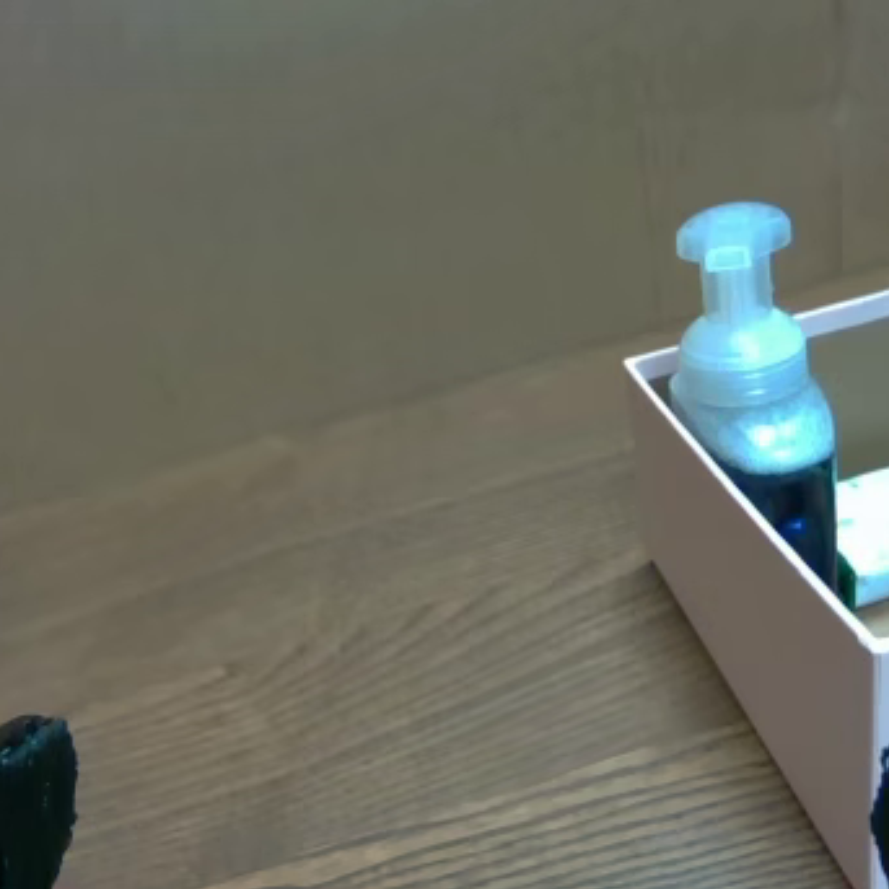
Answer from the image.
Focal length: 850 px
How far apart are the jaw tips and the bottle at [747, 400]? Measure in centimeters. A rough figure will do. The gap between the jaw tips and the bottle at [747, 400] is about 21 cm.
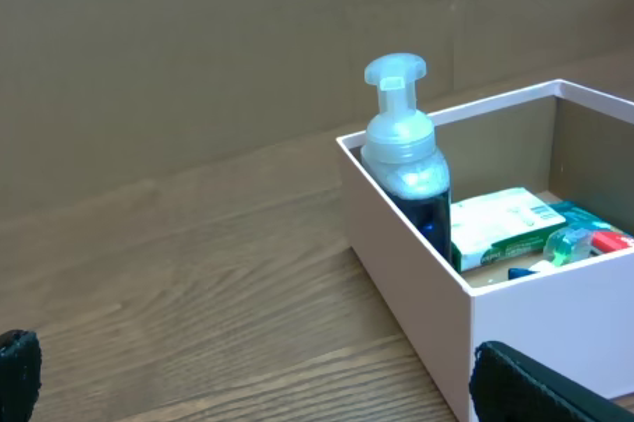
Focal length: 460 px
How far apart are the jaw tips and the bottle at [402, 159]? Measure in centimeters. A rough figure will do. The gap between the jaw tips and the bottle at [402, 159] is about 21 cm.
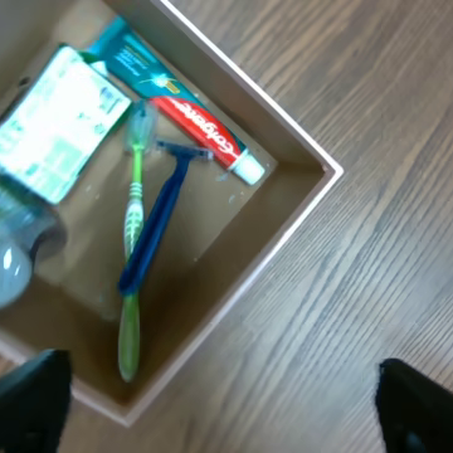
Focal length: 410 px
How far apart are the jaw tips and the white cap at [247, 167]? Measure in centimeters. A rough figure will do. The gap between the jaw tips and the white cap at [247, 167] is about 22 cm.
